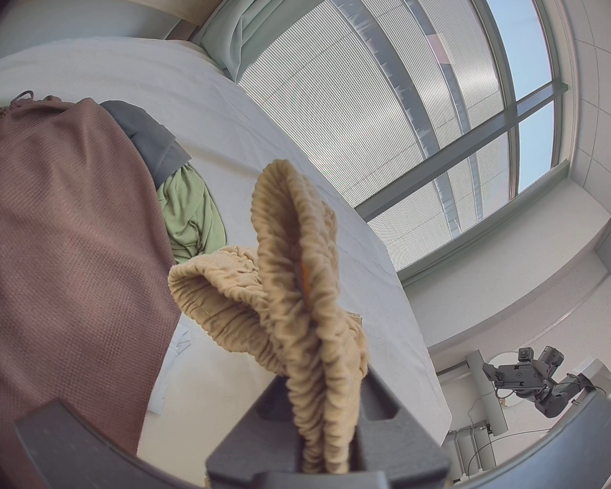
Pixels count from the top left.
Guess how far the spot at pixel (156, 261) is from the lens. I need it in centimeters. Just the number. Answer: 16.8
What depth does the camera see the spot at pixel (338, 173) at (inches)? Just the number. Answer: 51.8
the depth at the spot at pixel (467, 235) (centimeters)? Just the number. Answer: 165.4
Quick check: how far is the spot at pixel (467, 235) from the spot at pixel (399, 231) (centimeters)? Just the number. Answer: 83.8
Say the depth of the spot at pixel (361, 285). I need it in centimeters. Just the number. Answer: 62.8
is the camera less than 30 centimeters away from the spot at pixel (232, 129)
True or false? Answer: False
